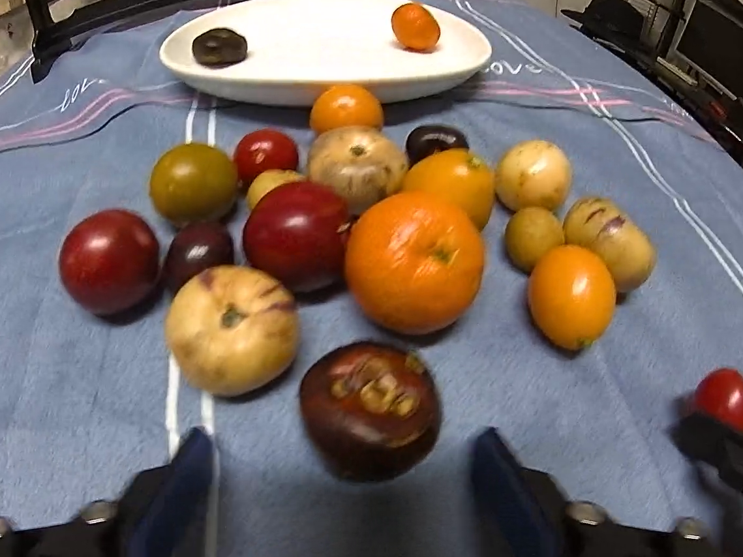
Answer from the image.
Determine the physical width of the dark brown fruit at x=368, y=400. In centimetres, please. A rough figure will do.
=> 4 centimetres
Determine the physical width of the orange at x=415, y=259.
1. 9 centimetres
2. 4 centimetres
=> 2
